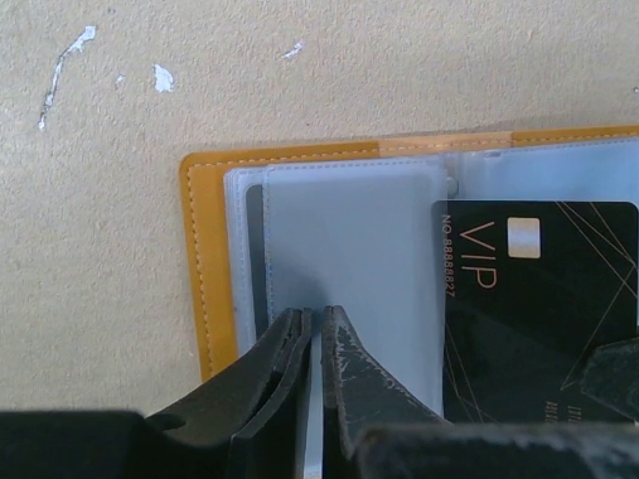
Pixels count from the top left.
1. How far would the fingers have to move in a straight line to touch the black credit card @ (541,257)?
6.2 cm.
